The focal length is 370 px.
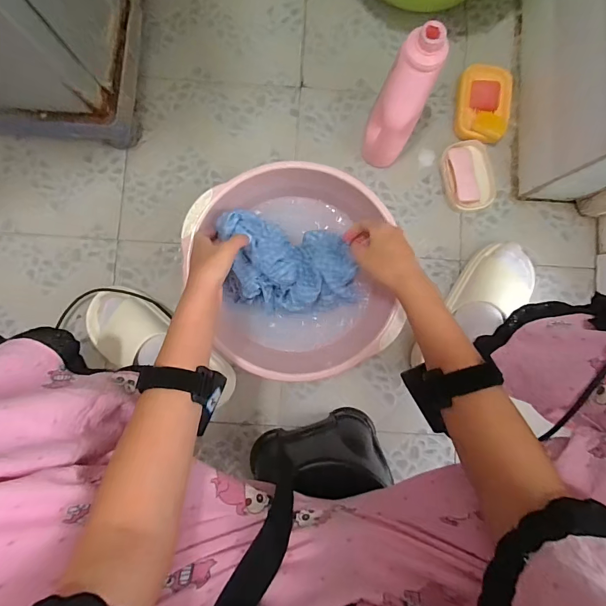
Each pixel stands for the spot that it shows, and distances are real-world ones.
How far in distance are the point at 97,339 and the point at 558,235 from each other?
798 millimetres

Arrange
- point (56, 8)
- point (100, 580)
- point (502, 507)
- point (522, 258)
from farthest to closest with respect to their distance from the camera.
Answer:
point (522, 258), point (56, 8), point (502, 507), point (100, 580)

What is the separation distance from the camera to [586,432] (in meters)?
0.328

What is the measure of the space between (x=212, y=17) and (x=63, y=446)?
723 millimetres

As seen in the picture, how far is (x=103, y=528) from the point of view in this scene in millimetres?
282

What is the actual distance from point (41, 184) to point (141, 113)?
219 mm

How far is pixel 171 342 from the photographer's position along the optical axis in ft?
1.243

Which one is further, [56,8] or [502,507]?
[56,8]

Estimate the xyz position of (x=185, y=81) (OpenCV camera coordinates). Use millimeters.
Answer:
(-214, -406, 641)

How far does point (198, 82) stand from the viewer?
644 millimetres

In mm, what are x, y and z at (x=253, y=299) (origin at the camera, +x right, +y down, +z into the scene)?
(-78, -8, 581)

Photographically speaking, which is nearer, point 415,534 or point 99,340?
point 415,534

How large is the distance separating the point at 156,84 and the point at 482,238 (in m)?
0.649

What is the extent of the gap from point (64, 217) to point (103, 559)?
56.9cm

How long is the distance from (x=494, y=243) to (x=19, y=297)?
2.684 ft

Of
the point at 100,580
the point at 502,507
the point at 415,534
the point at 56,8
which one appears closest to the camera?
the point at 100,580

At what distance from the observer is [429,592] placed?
330 mm

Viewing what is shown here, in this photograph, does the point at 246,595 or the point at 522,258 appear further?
the point at 522,258

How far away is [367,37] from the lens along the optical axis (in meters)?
0.630

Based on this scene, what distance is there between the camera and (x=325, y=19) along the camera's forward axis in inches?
24.98

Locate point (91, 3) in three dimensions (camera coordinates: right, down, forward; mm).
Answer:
(-288, -410, 474)

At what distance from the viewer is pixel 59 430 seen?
13.61 inches

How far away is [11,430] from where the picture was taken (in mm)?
317
